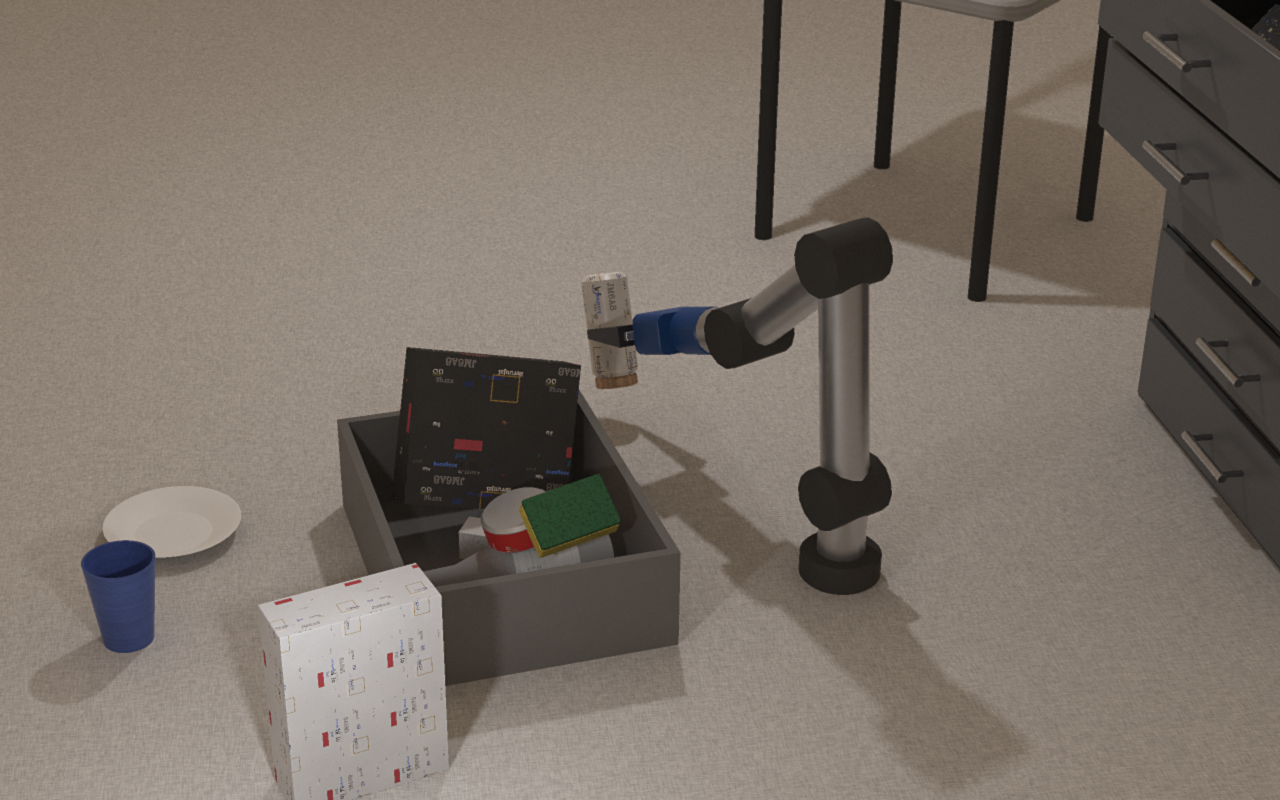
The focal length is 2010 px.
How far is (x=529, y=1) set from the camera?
430.2 centimetres

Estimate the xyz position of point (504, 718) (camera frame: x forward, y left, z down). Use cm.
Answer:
(209.3, 14.1, 33.2)

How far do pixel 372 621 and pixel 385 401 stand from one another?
2.762 feet

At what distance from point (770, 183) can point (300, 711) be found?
58.94 inches

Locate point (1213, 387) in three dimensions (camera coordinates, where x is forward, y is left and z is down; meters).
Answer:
(2.489, -0.711, -0.015)

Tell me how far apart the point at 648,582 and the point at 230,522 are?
55.5 centimetres

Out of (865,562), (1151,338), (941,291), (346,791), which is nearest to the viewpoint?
(346,791)

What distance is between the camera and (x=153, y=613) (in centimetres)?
219.4

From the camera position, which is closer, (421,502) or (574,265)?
(421,502)

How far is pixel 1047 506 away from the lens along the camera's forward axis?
2.480 meters

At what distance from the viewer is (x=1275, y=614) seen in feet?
7.470

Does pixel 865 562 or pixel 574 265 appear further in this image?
pixel 574 265

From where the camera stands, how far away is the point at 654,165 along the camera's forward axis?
3.472m

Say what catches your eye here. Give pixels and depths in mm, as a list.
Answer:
- plate [174,519]: 2426 mm
- cup [122,593]: 2143 mm

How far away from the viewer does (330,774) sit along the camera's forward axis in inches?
76.70

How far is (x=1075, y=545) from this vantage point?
2402mm

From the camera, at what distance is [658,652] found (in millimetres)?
2200

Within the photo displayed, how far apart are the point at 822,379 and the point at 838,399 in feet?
0.094
